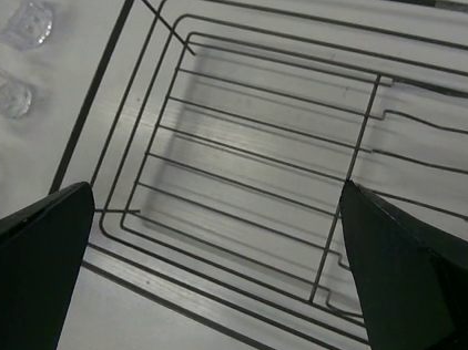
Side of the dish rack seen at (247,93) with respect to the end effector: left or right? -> Going by the photo, right.
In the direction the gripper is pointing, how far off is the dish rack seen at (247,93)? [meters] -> 0.233 m forward.
